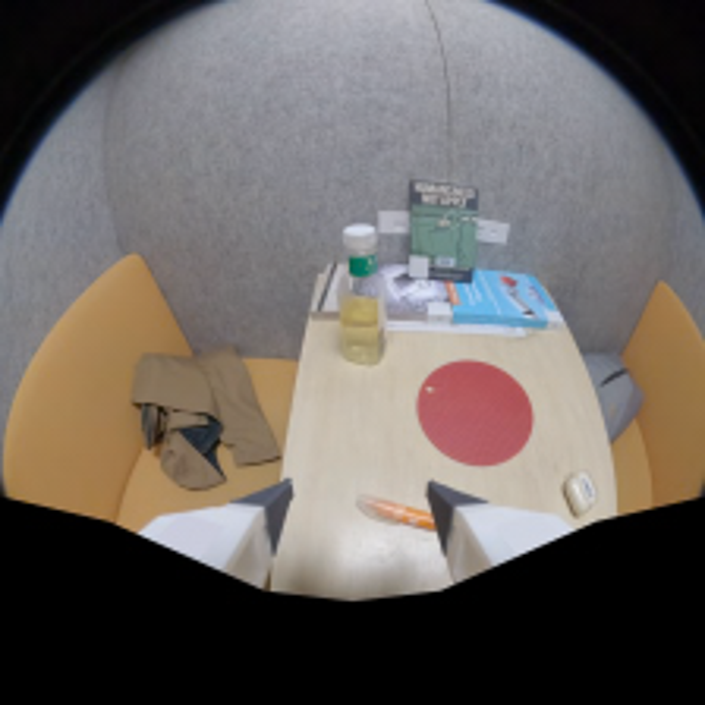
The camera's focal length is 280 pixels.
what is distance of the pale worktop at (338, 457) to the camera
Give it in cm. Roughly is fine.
32
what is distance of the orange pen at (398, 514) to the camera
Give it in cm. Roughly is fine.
25
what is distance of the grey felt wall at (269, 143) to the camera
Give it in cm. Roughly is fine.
42
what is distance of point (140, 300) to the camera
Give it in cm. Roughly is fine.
63
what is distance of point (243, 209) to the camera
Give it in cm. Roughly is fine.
54
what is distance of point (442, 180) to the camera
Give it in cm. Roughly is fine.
45
